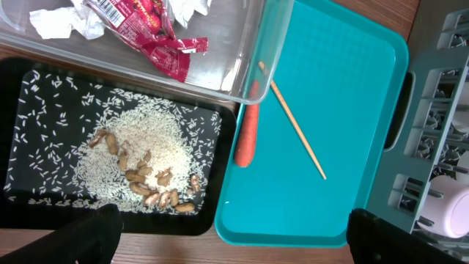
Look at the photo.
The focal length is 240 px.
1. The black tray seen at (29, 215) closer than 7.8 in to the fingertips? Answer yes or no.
no
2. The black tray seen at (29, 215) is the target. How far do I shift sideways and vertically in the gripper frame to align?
10.1 in left / 5.9 in down
